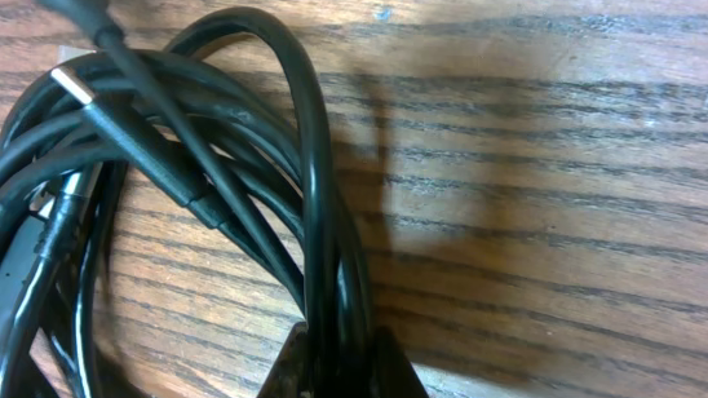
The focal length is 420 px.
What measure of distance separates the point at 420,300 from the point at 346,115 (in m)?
0.046

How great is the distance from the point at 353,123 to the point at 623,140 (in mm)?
55

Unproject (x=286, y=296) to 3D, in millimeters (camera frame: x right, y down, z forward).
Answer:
(-17, 25, 106)

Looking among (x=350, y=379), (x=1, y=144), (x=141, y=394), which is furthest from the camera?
(x=141, y=394)

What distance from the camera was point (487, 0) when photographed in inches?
3.27

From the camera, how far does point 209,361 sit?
11.6cm

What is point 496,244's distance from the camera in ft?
0.296

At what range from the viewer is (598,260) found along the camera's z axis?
0.085m

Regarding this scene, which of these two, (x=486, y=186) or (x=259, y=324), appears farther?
(x=259, y=324)

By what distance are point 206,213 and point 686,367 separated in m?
0.100

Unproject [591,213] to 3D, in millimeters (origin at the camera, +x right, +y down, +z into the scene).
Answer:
(48, 3, 84)

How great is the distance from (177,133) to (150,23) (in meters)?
0.046

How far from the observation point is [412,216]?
0.309 ft

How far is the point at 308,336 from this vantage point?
0.075 m

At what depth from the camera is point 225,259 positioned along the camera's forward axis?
0.109 meters

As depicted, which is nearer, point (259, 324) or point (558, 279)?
point (558, 279)

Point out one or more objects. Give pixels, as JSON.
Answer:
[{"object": "strands", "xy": [207, 171]}]

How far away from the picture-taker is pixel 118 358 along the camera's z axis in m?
0.126
